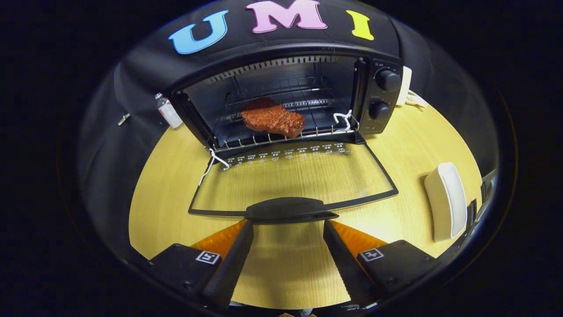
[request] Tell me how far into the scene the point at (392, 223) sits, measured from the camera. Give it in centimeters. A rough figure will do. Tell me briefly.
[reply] The depth of the point at (392, 223) is 15 cm.
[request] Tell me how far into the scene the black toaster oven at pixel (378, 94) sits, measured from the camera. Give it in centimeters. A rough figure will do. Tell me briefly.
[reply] The depth of the black toaster oven at pixel (378, 94) is 15 cm.
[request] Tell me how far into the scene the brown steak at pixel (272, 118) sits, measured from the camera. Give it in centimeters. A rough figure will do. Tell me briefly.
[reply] The depth of the brown steak at pixel (272, 118) is 18 cm.
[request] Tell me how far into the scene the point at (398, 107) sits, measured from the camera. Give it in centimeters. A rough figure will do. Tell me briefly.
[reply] The depth of the point at (398, 107) is 30 cm.
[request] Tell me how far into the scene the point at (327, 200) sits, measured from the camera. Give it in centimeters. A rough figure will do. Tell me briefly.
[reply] The depth of the point at (327, 200) is 19 cm.
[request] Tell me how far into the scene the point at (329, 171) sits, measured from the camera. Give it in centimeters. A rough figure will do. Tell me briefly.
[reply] The depth of the point at (329, 171) is 22 cm.
